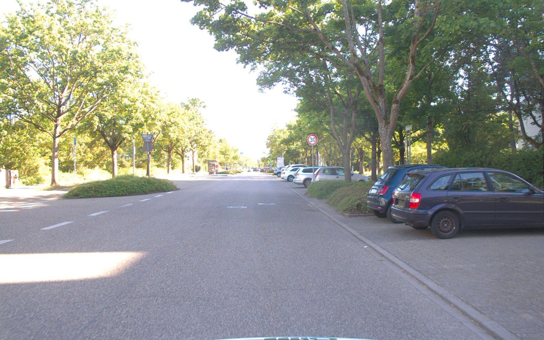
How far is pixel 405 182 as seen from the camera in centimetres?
1067

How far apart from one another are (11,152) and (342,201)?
23.8 meters

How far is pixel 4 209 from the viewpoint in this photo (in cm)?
1745

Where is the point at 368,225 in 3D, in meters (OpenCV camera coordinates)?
(2.41, 1.45, 11.96)

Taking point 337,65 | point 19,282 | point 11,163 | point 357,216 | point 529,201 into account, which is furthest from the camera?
point 11,163

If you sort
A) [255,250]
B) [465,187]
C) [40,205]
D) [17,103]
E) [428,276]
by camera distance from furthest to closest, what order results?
[17,103], [40,205], [465,187], [255,250], [428,276]

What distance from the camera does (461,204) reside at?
948 cm

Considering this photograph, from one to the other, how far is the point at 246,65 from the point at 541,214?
11458 mm

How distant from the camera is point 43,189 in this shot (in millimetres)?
26579

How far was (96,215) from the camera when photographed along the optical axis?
14337 mm

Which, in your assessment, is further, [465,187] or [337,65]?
[337,65]

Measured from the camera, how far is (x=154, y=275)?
6408 mm

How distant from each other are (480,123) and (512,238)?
21240 mm

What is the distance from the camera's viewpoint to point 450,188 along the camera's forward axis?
376 inches

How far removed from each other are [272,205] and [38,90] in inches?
764

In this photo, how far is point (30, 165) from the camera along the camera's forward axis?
2960 cm

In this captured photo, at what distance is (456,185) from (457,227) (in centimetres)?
84

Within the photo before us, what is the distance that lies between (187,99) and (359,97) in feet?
119

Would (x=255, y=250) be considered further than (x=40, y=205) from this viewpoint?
No

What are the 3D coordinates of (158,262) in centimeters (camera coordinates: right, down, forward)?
(-188, 144, 727)

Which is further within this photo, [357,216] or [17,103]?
[17,103]

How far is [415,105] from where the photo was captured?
25.0m

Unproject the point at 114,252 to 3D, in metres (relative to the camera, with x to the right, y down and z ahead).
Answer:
(-2.86, 1.44, 8.09)
